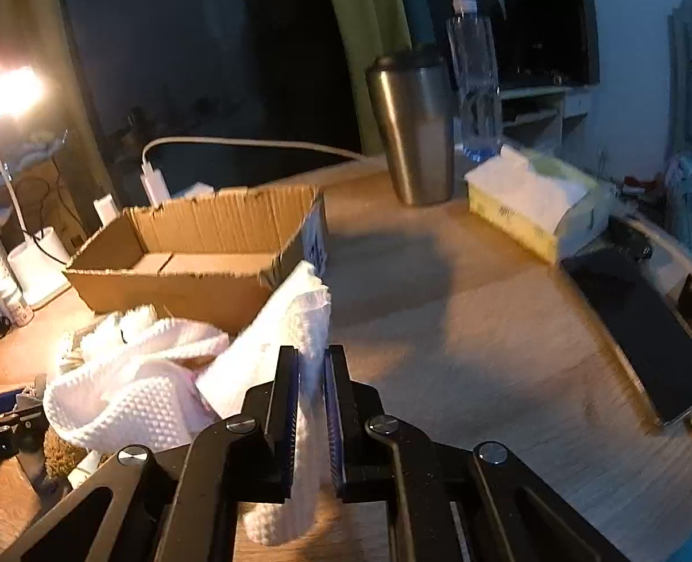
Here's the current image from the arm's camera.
Where along the depth axis is the surface at (104, 376), counting from the camera?
~7.0 in

How far apart, point to point, are the surface at (146, 81) and the surface at (423, 312)?
~32.2 in

What distance is the surface at (361, 214) from the camera at?
~15.5 in

the camera and the surface at (81, 414) less than 3 in apart?
No

